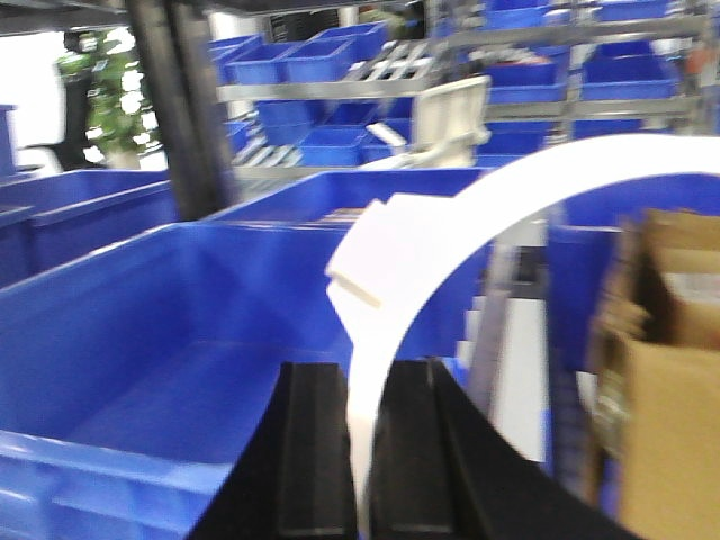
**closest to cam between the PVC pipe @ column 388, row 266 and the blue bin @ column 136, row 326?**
PVC pipe

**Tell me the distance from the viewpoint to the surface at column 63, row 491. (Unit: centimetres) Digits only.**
24.7

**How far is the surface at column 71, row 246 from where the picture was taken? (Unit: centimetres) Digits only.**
80.0

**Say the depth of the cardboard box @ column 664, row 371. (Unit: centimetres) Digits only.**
27.2

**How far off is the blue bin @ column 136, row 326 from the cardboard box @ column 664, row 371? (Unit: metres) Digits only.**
0.503

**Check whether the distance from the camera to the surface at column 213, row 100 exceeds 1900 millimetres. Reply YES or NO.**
NO

